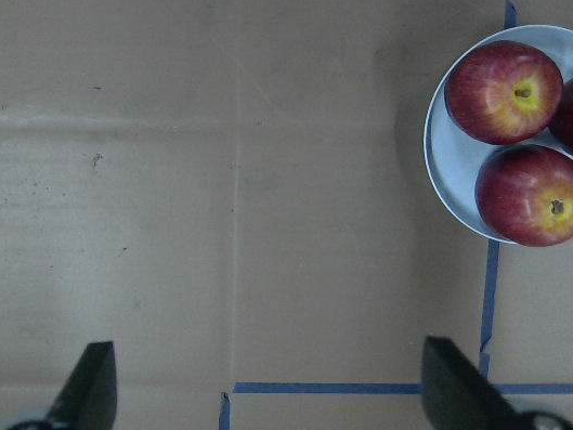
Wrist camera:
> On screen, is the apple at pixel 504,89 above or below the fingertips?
The apple at pixel 504,89 appears above the fingertips in the picture.
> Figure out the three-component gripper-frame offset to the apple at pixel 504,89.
Move 18.5 cm to the right, 9.3 cm up and 21.2 cm forward.
